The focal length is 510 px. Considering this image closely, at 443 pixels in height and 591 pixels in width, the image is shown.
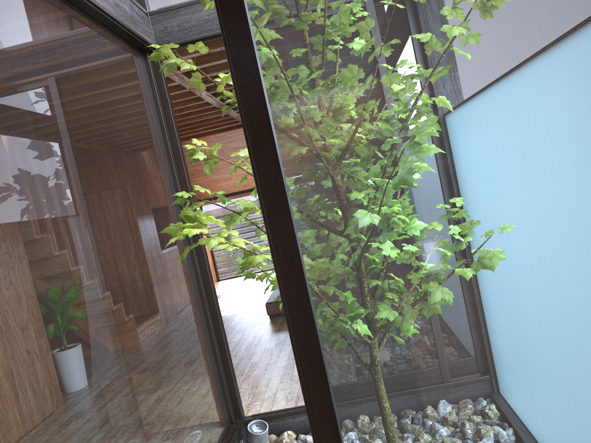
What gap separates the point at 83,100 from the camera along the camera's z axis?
2.08 m

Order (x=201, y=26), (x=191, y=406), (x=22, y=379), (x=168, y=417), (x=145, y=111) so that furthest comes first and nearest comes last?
(x=201, y=26)
(x=145, y=111)
(x=191, y=406)
(x=168, y=417)
(x=22, y=379)

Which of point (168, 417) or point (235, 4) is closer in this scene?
point (235, 4)

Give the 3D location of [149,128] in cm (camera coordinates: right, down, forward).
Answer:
(-84, -52, 278)

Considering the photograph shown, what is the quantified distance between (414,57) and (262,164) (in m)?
0.33

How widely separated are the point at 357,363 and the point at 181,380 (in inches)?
68.8

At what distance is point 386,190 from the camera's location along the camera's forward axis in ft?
3.02

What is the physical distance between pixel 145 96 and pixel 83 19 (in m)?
0.62

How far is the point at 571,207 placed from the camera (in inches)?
35.5

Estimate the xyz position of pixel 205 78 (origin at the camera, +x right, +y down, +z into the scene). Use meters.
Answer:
(-0.79, -1.17, 4.11)

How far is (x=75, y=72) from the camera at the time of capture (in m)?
2.07

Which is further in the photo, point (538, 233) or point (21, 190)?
point (21, 190)

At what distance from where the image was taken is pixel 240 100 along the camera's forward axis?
35.7 inches

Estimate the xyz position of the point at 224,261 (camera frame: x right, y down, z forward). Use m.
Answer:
(-1.48, 0.68, 9.56)

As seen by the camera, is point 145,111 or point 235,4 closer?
point 235,4

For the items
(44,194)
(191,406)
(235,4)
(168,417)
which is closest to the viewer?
(235,4)

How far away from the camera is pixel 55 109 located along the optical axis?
1844 mm

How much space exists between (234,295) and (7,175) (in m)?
6.27

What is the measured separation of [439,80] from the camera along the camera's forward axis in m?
0.90

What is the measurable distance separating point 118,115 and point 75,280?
96cm

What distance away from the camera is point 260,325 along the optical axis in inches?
214

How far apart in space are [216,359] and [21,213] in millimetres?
1771

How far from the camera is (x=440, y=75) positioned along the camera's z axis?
899 millimetres
